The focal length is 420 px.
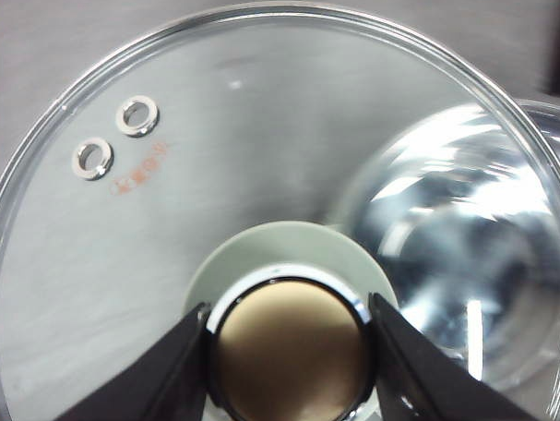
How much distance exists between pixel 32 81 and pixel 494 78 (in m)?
0.471

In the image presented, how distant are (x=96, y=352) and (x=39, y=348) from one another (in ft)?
0.168

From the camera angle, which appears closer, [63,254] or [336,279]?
[336,279]

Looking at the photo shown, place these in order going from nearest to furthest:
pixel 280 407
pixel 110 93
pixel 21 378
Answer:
pixel 280 407 → pixel 110 93 → pixel 21 378

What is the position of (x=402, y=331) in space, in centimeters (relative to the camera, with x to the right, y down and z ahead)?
(2.6, 2.5, 8.7)

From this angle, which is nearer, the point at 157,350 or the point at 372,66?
the point at 157,350

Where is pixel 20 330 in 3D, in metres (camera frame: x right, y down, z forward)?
(-0.239, 0.110, 0.398)

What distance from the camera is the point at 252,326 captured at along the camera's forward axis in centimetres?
9.6

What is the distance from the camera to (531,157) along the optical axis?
18.1 centimetres

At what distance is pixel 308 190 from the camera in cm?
42.9

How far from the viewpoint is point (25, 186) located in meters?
0.195

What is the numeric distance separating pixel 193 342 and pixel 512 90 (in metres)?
0.454

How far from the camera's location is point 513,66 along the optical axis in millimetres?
430

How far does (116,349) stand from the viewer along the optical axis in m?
0.401

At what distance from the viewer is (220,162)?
43.3 centimetres

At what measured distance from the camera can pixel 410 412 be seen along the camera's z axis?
73 mm

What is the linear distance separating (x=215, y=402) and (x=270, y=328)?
0.021 metres

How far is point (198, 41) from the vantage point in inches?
7.85

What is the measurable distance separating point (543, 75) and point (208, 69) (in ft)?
1.129

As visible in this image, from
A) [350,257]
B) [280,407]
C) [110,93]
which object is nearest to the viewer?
[280,407]

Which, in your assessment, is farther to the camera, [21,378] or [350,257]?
[21,378]

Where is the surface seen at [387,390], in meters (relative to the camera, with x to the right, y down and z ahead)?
(0.022, 0.037, 0.087)

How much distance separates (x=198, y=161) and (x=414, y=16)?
273 millimetres
